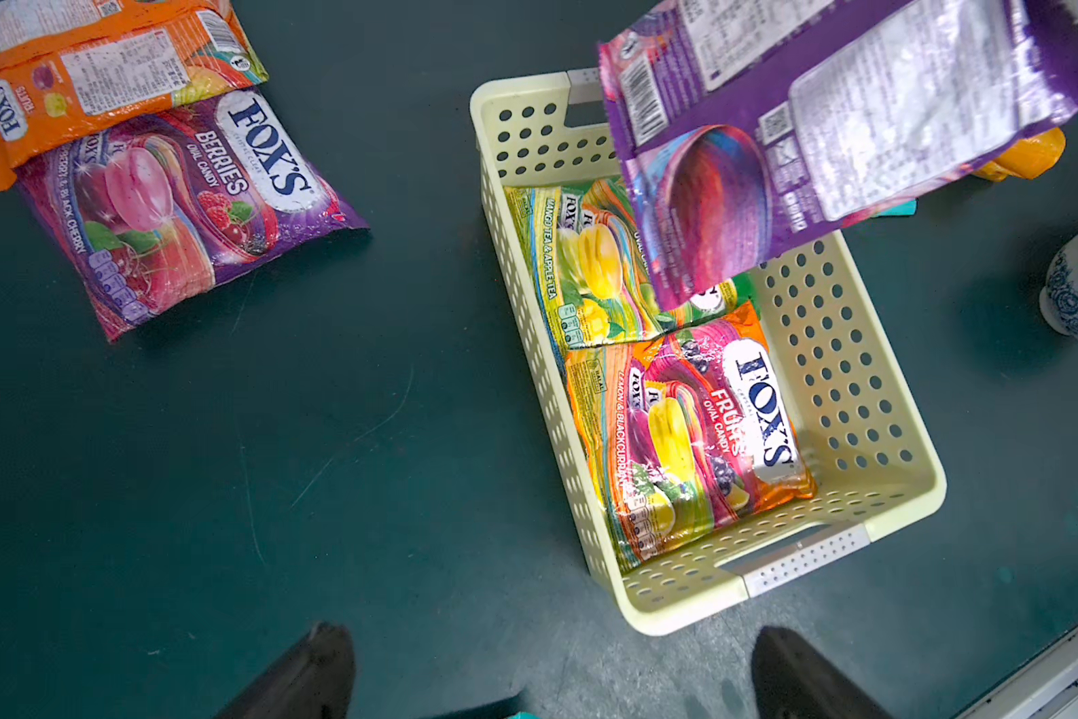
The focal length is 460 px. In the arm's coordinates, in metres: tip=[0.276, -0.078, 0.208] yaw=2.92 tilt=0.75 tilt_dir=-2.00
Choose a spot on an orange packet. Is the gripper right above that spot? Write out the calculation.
Orange packet: at (60, 69)
Going straight down, the gripper lands at: (492, 568)
Offset right in the image ≈ -0.267 m
Offset up in the image ≈ 0.271 m
Image right, in the arm's axes = (cos(yaw), sin(yaw)) = (cos(2.92), sin(2.92)) = (-0.976, 0.220)
Image up, in the arm's axes = (-sin(yaw), cos(yaw)) = (-0.220, -0.976)
Move = offset right · image right + offset up · image up = -0.267 · (-0.976, 0.220) + 0.271 · (-0.220, -0.976) = (0.201, -0.323) m
New position = tip + move = (0.276, -0.078) + (0.201, -0.323) = (0.477, -0.401) m
Distance to move = √(0.201² + (-0.323)²) = 0.380 m
Lined up (within 0.02 m)? 0.380 ≥ 0.02, so no
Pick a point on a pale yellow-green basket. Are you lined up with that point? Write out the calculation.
Pale yellow-green basket: at (861, 434)
Going straight down, the gripper lands at: (492, 568)
Offset right in the image ≈ 0.237 m
Offset up in the image ≈ 0.078 m
Image right, in the arm's axes = (cos(yaw), sin(yaw)) = (cos(2.92), sin(2.92)) = (-0.976, 0.220)
Image up, in the arm's axes = (-sin(yaw), cos(yaw)) = (-0.220, -0.976)
Move = offset right · image right + offset up · image up = 0.237 · (-0.976, 0.220) + 0.078 · (-0.220, -0.976) = (-0.248, -0.024) m
New position = tip + move = (0.276, -0.078) + (-0.248, -0.024) = (0.028, -0.102) m
Distance to move = √((-0.248)² + (-0.024)²) = 0.249 m
Lined up (within 0.02 m)? 0.249 ≥ 0.02, so no
